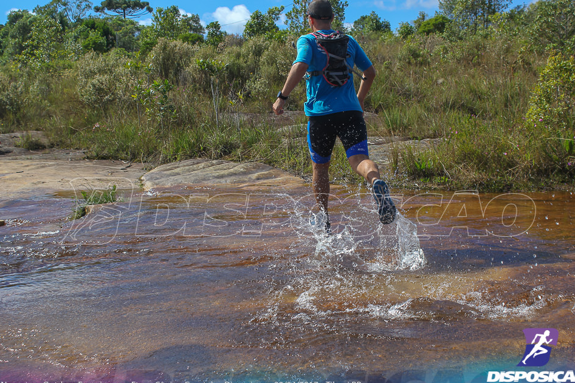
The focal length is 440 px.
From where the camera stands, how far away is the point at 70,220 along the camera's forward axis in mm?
4357

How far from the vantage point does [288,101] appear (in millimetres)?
10072

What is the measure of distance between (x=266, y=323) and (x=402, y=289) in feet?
2.65

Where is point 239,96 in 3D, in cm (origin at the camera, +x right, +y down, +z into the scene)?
(-96, -189, 880)

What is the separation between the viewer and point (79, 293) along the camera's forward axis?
2.52 m

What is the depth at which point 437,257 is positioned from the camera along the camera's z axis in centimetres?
299

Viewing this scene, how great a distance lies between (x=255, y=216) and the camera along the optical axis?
443cm

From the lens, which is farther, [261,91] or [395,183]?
[261,91]

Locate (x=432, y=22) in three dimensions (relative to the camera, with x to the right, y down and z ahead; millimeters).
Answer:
(9444, -11048, 28794)

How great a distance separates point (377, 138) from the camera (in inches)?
305

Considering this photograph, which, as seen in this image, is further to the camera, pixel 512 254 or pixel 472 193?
pixel 472 193

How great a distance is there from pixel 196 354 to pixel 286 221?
237 cm

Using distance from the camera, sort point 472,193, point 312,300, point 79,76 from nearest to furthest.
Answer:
point 312,300 < point 472,193 < point 79,76

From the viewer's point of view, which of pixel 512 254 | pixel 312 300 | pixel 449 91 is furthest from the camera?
pixel 449 91

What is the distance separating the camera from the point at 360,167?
124 inches

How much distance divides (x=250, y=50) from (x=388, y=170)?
7656 mm

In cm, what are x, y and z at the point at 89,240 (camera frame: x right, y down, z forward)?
(-161, 40, 364)

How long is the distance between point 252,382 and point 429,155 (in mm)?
4833

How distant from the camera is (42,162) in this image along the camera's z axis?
8.11m

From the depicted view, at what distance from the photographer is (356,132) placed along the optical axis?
3270 mm

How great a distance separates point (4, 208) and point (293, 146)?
4178 millimetres

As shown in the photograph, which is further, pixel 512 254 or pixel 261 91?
pixel 261 91

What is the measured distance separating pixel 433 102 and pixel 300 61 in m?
6.55
